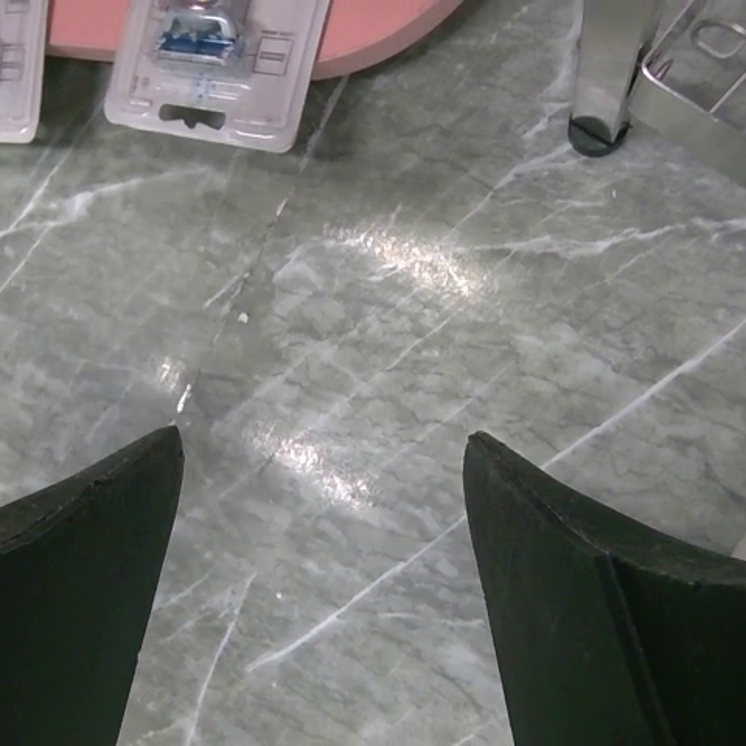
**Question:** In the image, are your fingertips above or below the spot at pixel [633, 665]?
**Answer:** Above.

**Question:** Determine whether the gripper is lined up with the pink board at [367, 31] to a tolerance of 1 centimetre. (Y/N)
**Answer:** N.

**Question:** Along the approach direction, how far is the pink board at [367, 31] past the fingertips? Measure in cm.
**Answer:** Approx. 19.2 centimetres.

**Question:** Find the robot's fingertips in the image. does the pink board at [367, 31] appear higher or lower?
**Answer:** Higher.

